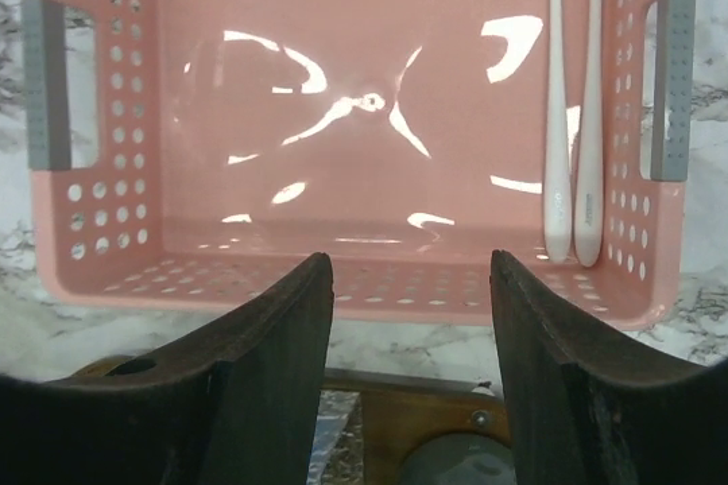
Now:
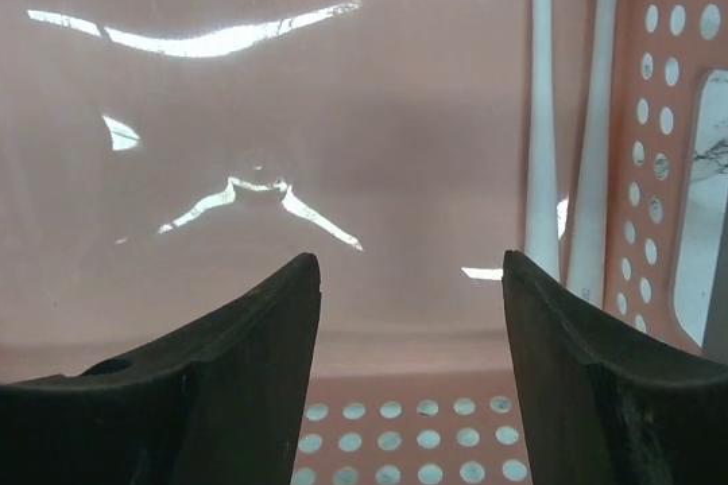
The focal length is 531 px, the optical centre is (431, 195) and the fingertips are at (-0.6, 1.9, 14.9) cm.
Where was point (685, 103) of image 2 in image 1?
[637, 32]
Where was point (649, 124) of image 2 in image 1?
[622, 62]
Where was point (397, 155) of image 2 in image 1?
[461, 94]
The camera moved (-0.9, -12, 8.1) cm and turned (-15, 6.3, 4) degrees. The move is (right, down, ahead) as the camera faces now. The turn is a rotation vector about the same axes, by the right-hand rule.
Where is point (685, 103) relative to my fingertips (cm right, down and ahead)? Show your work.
Same point in image 1: (637, 32)
Lens distortion: small
Corrected for the turn = (637, 32) rotated by (15, -6.3, -4) degrees = (576, -142)
Parallax in y = -142 - 103 = -245 px
Pixels from centre = -142 - 195 = -337 px
Depth = (focal length * move down - pixels from centre * move ahead) / parallax = (531 * (-12) - (-337) * 8.1) / (-245) = (-6372 - (-2729.7)) / (-245) = -3642.3 / (-245) = 14.9 cm
Right of the camera = (x - centre x) * depth / focal length = (685 - 431) * 14.9 / 531 = 7.1 cm
Down from the camera = (y - centre y) * depth / focal length = (103 - 195) * 14.9 / 531 = -2.6 cm
Offset = (right, down, depth) - fingertips = (7.1, -2.6, 14.9) - (-0.6, 1.9, 14.9) = (7.7, -4.5, 0.0) cm
If I closed now, would that point be between the fingertips? no
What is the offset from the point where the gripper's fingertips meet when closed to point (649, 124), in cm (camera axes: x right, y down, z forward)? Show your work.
Same point in image 1: (622, 62)
Lens distortion: small
Corrected for the turn = (622, 62) rotated by (15, -6.3, -4) degrees = (560, -105)
Parallax in y = -105 - 124 = -229 px
Pixels from centre = -105 - 195 = -300 px
Depth = (focal length * move down - pixels from centre * move ahead) / parallax = (531 * (-12) - (-300) * 8.1) / (-229) = (-6372 - (-2430)) / (-229) = -3942 / (-229) = 17.2 cm
Right of the camera = (x - centre x) * depth / focal length = (649 - 431) * 17.2 / 531 = 7.1 cm
Down from the camera = (y - centre y) * depth / focal length = (124 - 195) * 17.2 / 531 = -2.3 cm
Offset = (right, down, depth) - fingertips = (7.1, -2.3, 17.2) - (-0.6, 1.9, 14.9) = (7.7, -4.2, 2.3) cm
If I closed now, would that point be between the fingertips? no
